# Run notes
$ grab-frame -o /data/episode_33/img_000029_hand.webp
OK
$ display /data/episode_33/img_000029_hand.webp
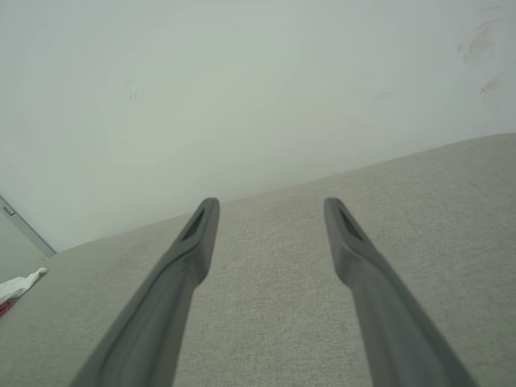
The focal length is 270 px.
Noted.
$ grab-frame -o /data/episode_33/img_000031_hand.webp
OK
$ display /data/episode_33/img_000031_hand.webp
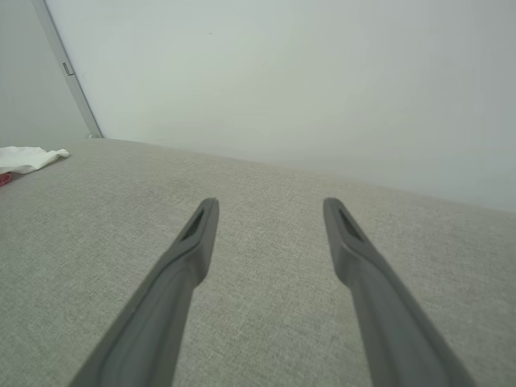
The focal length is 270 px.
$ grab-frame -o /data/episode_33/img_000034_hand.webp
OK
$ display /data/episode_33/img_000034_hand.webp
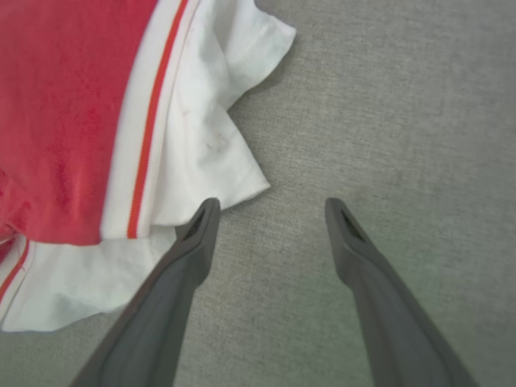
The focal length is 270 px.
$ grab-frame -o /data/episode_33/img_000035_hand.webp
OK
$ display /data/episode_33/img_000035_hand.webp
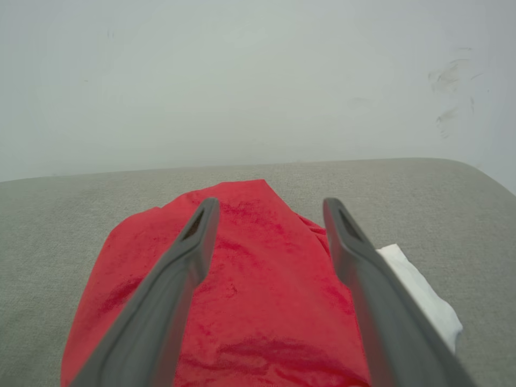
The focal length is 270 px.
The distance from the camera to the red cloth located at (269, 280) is 22.3 centimeters.
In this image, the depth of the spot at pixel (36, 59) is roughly 62.8 centimeters.
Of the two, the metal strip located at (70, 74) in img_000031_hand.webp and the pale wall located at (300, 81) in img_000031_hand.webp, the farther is the metal strip.
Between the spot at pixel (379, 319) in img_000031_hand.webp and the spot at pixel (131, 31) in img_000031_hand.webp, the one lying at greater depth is the spot at pixel (131, 31) in img_000031_hand.webp.
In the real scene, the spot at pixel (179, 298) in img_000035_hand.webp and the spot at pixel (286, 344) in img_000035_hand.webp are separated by 15.1 centimeters, point to point.
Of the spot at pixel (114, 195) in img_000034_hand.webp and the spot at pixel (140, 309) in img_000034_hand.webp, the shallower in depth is the spot at pixel (140, 309) in img_000034_hand.webp.
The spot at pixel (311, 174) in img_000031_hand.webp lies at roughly 34.5 centimeters from the camera.
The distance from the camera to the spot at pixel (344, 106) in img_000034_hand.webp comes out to 13.7 centimeters.
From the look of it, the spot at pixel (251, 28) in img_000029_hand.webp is 52.9 centimeters from the camera.
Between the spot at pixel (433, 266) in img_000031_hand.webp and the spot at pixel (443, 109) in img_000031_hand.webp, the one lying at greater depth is the spot at pixel (443, 109) in img_000031_hand.webp.
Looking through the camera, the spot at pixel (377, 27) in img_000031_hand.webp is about 36.8 centimeters away.
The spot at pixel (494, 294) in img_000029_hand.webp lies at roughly 20.3 centimeters from the camera.
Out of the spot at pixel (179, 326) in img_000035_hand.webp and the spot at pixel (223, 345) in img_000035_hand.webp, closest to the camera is the spot at pixel (179, 326) in img_000035_hand.webp.
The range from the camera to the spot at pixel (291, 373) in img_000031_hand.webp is 14.5 centimeters.
